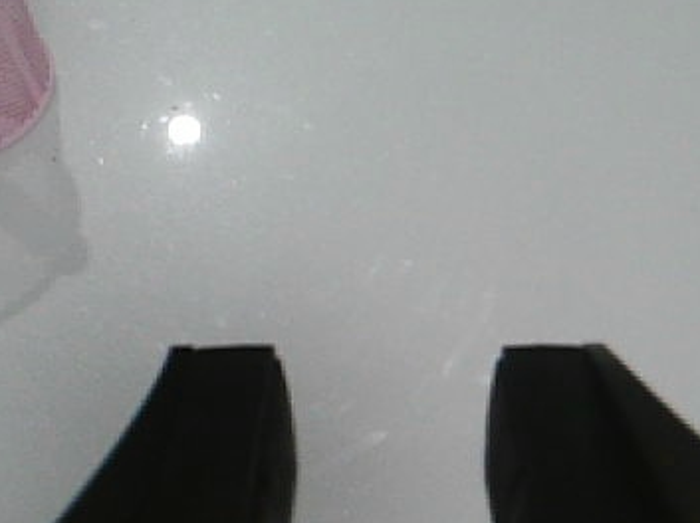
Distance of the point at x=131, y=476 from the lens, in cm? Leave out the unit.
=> 9.1
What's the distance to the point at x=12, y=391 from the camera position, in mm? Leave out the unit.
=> 375
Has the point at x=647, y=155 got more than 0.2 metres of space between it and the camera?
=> Yes.
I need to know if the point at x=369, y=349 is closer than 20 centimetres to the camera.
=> No.
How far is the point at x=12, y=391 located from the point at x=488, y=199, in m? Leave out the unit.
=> 0.203
